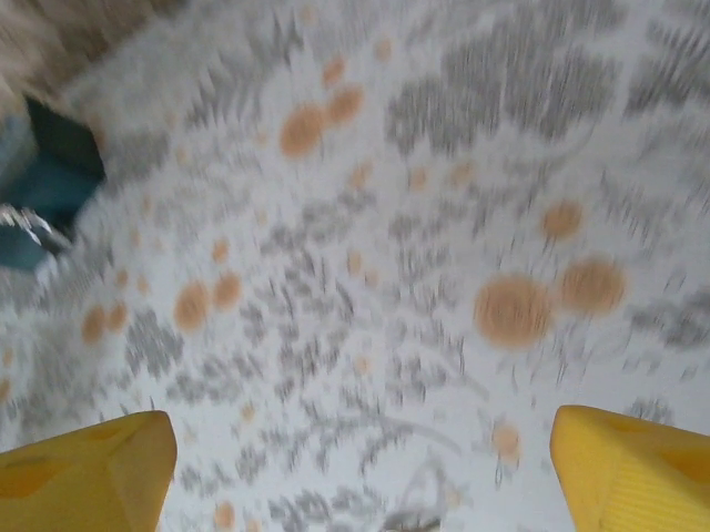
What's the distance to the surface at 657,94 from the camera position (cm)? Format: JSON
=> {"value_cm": 22.2}
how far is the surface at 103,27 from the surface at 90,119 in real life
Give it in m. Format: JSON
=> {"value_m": 0.120}
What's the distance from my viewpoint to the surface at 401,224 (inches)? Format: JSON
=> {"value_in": 11.1}
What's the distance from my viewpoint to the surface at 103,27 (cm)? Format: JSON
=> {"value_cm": 55.6}
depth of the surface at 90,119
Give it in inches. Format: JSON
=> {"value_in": 22.1}
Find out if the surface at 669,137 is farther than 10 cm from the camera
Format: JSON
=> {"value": true}
